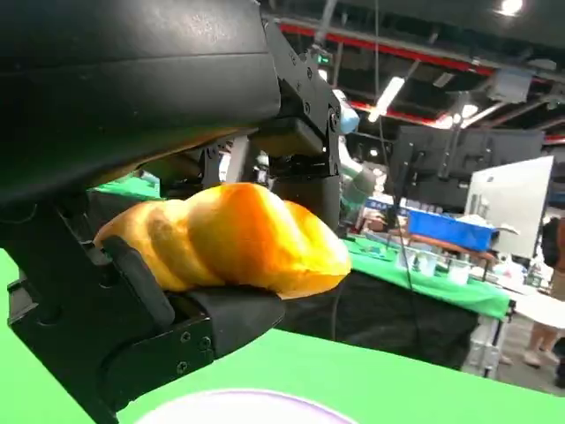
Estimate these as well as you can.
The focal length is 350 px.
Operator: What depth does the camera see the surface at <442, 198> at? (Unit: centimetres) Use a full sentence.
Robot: Looking through the camera, the surface at <442, 198> is about 235.1 centimetres away.
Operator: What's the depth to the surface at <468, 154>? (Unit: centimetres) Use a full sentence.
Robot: The camera sees the surface at <468, 154> at a depth of 227.3 centimetres.
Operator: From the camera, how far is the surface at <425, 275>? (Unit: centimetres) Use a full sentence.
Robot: The surface at <425, 275> has a depth from the camera of 93.7 centimetres.
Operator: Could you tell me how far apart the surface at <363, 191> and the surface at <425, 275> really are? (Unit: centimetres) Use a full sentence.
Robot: A straight line from the surface at <363, 191> to the surface at <425, 275> would be 80.5 centimetres long.
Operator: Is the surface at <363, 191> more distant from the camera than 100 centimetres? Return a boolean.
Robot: true
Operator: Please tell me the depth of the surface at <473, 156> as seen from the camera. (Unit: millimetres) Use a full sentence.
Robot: The range from the camera to the surface at <473, 156> is 2252 millimetres.
